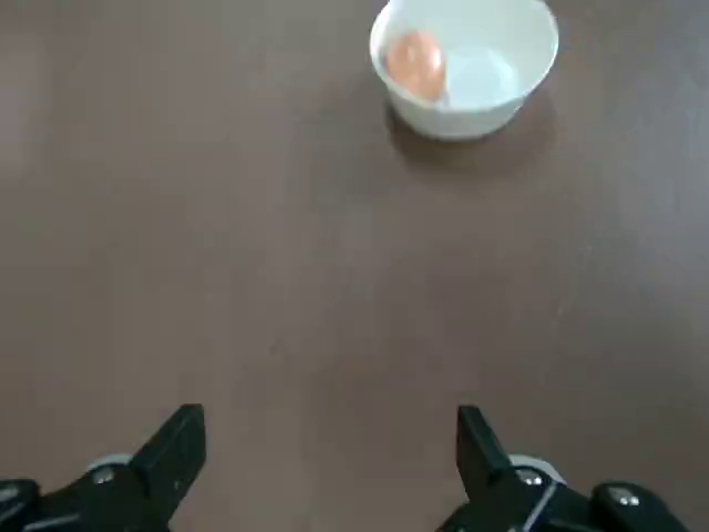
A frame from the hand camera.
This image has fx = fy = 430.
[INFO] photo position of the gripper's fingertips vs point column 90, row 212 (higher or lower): lower
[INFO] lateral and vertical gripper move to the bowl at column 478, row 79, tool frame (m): right 0.097; up 0.174
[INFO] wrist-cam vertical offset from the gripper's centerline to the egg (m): up 0.176
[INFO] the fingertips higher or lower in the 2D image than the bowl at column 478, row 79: lower
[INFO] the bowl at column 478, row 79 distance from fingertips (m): 0.278
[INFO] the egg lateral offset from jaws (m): right 0.047
